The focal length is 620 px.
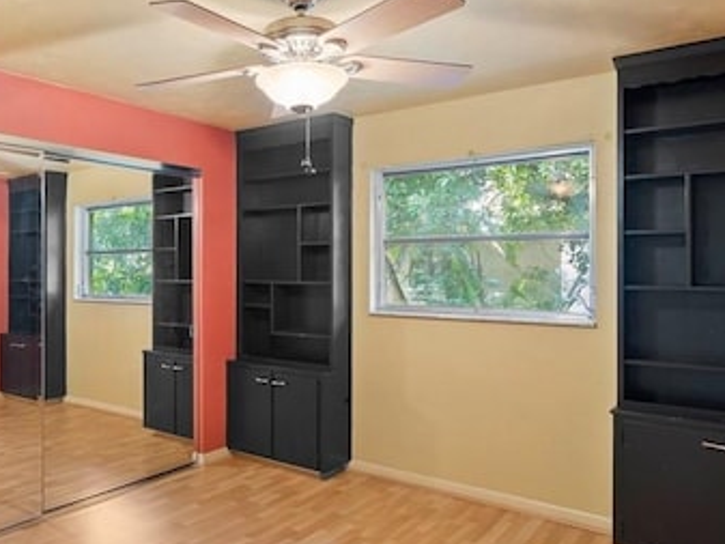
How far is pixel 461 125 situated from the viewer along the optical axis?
4.22m

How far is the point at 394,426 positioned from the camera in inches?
176

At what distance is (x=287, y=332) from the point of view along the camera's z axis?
16.1 ft

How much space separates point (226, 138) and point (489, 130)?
78.0 inches

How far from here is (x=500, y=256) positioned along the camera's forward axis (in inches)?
165

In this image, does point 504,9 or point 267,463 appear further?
point 267,463

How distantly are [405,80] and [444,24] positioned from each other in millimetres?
441

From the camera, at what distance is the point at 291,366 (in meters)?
4.59

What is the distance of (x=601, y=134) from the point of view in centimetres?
383

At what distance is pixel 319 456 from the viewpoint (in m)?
4.37

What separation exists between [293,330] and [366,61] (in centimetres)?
286

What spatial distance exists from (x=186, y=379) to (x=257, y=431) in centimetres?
68

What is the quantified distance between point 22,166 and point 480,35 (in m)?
2.73

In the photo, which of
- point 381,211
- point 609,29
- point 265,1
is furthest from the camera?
point 381,211

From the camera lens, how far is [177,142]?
431cm

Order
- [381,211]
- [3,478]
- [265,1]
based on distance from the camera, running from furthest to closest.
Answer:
[381,211]
[3,478]
[265,1]

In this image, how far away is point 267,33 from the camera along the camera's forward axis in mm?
2239

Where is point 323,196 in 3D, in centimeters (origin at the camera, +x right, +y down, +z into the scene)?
(-32, -57, 467)

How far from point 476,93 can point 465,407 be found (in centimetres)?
201

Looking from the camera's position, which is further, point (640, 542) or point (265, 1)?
point (640, 542)

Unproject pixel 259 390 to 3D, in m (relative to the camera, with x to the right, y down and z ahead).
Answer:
(-0.80, 0.90, 4.62)

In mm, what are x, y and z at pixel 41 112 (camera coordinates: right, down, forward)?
(-1876, -937, 3333)

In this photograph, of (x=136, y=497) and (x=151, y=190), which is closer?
(x=136, y=497)
